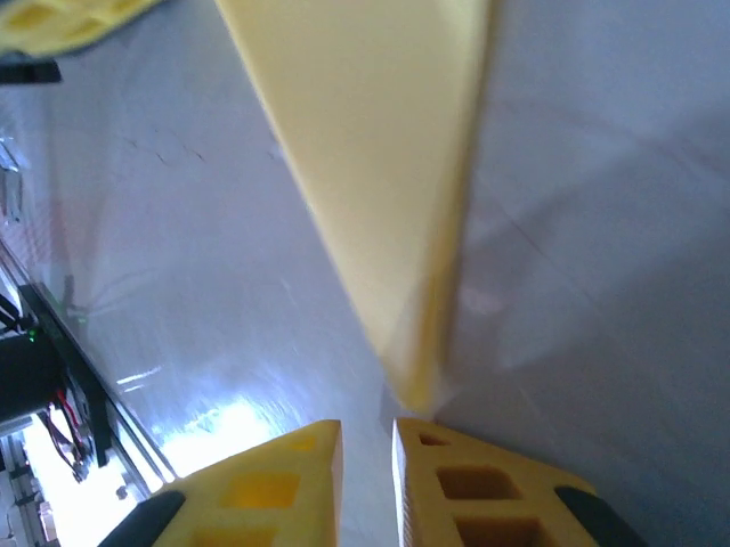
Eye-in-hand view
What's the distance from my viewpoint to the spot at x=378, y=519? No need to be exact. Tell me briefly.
Measured from the camera, the spot at x=378, y=519 is 11 cm away.
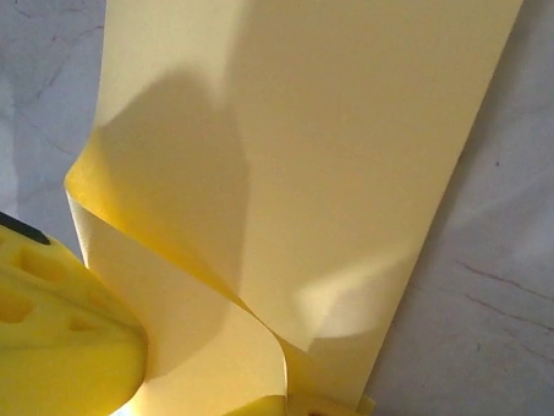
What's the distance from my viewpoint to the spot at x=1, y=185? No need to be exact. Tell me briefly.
Measured from the camera, the spot at x=1, y=185 is 17 cm away.
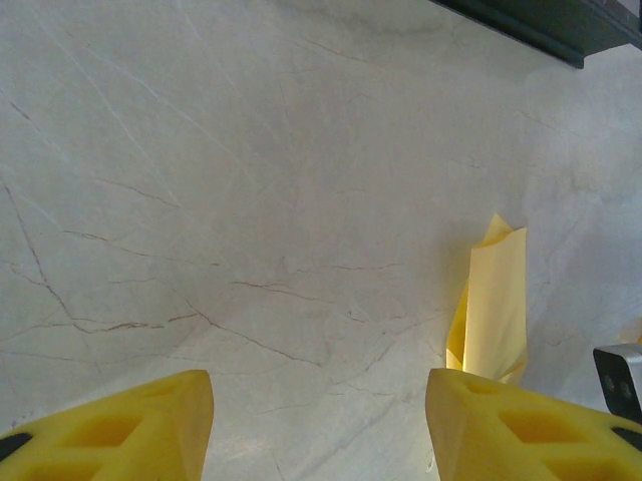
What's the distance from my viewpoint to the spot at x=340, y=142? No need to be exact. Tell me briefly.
Measured from the camera, the spot at x=340, y=142 is 17 cm away.
